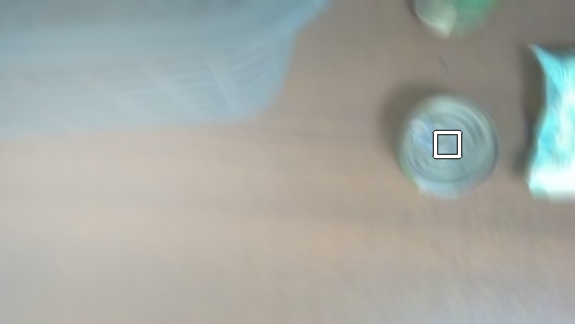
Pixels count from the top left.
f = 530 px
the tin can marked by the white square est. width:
8cm
